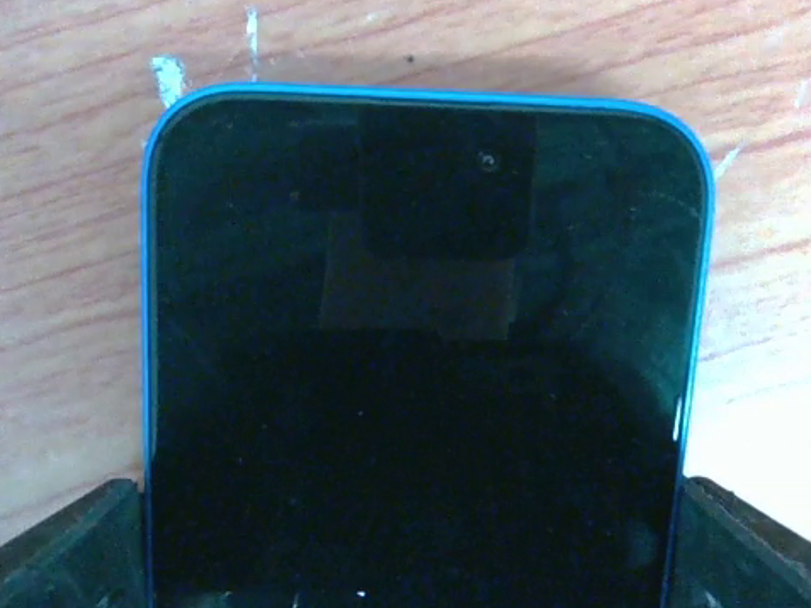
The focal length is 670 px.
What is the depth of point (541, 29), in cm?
8.9
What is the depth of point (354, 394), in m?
0.086
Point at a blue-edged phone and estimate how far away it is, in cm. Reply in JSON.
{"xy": [424, 301], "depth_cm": 8.4}
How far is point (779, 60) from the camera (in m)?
0.090
